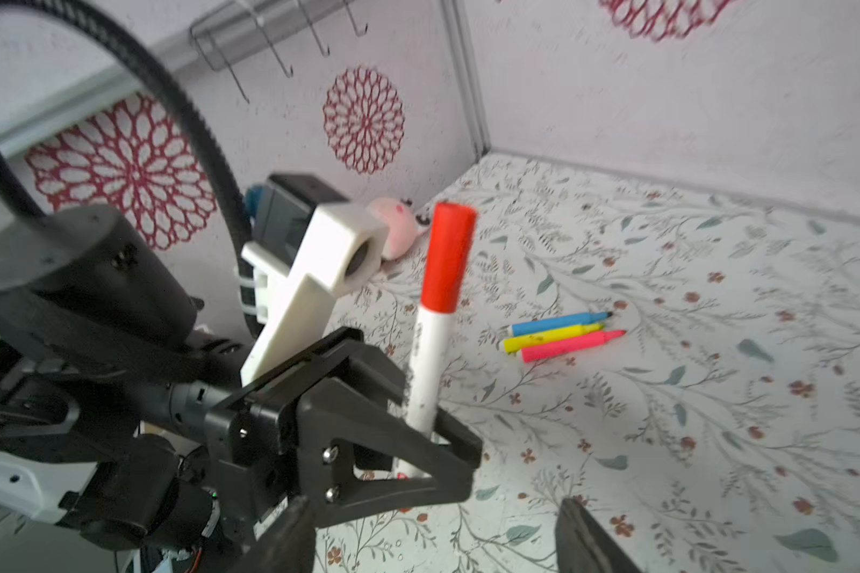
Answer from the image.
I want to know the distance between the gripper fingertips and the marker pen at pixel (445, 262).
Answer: About 0.078 meters.
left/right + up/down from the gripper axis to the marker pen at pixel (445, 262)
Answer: 0.005 meters right / 0.044 meters up.
